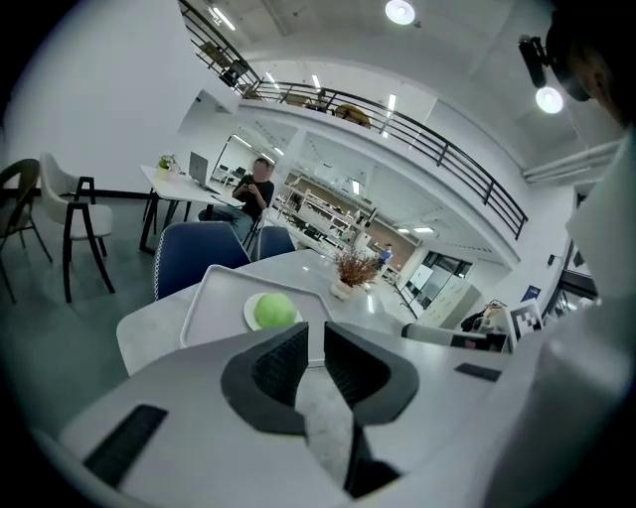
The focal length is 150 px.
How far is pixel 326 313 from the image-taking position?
482mm

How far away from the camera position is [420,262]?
5.27m

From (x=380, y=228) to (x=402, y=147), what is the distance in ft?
12.83

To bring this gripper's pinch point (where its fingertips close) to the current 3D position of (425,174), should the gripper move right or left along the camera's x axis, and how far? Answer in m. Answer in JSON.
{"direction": "right", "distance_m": 1.893}

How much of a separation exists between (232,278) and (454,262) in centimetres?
618.0

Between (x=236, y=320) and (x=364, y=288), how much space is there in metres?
0.89

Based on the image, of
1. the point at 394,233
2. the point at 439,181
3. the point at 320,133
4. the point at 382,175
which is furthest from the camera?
the point at 394,233

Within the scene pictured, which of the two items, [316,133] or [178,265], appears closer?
[178,265]

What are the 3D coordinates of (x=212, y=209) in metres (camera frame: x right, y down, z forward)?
(-0.892, -0.350, 1.107)

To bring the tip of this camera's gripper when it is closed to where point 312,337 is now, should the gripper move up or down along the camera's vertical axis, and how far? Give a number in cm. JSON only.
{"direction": "down", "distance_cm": 17.8}

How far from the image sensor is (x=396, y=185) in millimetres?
3312

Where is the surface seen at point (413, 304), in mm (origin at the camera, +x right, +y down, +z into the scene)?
(3444, 1903, 4639)

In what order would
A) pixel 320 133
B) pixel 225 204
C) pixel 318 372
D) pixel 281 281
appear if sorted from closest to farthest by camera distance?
pixel 318 372, pixel 281 281, pixel 225 204, pixel 320 133

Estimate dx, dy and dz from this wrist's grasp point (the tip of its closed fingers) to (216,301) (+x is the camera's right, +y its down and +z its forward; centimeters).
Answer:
(-24.2, 6.4, 19.1)

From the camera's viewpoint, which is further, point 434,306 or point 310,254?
point 434,306

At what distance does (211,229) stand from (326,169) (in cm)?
262.4

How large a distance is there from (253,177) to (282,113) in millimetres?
2452

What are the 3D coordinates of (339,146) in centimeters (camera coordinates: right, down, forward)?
(46.5, -217.2, 273.1)

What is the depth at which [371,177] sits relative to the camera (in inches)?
140.57

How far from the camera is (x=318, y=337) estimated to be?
377 millimetres

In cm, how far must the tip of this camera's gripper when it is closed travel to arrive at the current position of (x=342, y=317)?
49.8

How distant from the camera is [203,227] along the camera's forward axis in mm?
432

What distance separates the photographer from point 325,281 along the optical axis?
0.79 meters

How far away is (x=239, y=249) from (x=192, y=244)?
232 millimetres

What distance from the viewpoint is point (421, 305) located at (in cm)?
428.4

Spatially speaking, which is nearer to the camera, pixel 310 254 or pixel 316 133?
pixel 310 254

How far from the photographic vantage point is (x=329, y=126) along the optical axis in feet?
8.03
